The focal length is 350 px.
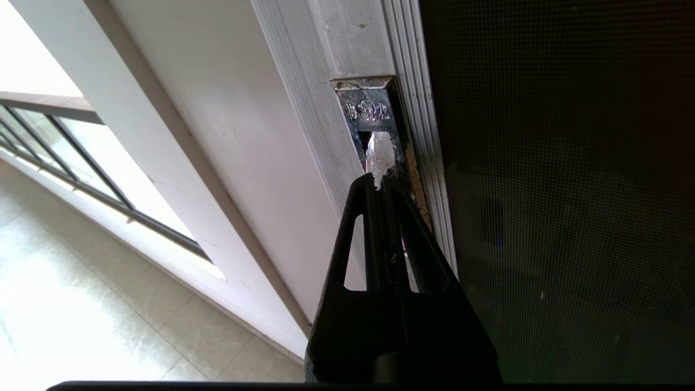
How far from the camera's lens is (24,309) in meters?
2.632

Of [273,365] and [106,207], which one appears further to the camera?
[106,207]

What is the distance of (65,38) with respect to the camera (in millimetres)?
775

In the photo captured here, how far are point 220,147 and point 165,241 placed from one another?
131.6 centimetres

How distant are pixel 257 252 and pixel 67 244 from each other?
10.339ft

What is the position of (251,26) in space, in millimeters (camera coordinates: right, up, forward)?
(-127, 223, 457)

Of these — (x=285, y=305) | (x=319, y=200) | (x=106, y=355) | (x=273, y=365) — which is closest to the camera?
(x=319, y=200)

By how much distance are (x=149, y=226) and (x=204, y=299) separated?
542mm

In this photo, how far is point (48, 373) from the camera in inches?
82.25

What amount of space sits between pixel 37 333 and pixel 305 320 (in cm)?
233.0

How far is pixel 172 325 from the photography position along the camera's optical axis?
2.055 meters

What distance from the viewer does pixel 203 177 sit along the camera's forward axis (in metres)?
0.869

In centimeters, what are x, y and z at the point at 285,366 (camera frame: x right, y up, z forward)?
(-29.7, -79.0, 164.7)

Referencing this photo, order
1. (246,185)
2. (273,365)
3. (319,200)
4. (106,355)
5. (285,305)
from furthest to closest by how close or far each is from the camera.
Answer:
1. (106,355)
2. (273,365)
3. (285,305)
4. (246,185)
5. (319,200)

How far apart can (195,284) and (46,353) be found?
113.6 cm

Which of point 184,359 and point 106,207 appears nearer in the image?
point 184,359

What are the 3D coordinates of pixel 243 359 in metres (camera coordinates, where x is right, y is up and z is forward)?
(-0.526, -0.804, 1.749)

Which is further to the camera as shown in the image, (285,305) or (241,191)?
(285,305)

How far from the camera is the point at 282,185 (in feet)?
2.290

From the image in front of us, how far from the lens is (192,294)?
2194 millimetres

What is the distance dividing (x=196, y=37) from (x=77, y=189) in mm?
2873

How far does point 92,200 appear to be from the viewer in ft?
8.314

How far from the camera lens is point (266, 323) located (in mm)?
1526
